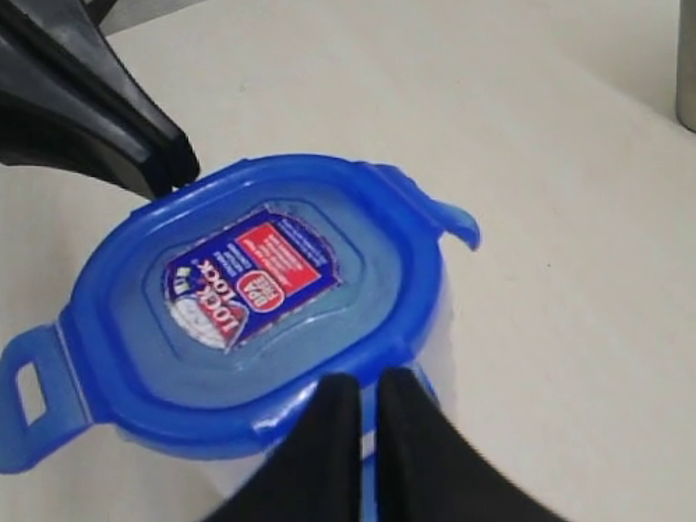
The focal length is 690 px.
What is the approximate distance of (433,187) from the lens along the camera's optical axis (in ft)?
1.454

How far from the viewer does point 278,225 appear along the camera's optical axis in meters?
0.159

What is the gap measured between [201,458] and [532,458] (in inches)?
8.30

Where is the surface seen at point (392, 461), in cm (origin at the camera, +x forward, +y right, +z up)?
(9.1, 0.6, -2.6)

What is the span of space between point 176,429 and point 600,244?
30.9cm

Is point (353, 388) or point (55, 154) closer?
point (353, 388)

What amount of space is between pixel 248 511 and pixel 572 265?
33.3 centimetres

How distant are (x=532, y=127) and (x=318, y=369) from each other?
0.377 m

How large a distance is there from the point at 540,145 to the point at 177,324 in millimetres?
359

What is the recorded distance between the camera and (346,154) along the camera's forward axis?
0.485 metres

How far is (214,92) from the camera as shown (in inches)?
22.78

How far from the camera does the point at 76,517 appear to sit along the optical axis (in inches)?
12.75

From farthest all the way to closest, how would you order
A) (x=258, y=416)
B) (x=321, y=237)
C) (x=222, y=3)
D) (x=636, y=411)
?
(x=222, y=3) → (x=636, y=411) → (x=321, y=237) → (x=258, y=416)

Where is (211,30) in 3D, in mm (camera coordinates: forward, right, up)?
(662, -131, 222)

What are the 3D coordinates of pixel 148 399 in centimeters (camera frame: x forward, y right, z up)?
(13.5, -3.9, -2.7)

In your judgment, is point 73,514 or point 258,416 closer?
point 258,416

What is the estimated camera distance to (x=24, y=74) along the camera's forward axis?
0.580 feet

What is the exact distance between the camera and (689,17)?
15.27 inches

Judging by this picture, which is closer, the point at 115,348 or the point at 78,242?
the point at 115,348

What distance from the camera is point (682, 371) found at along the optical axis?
32.1 centimetres

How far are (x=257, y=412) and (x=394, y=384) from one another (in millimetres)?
32

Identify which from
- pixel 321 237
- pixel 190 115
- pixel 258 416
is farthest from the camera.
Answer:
pixel 190 115

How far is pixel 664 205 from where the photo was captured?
0.396m
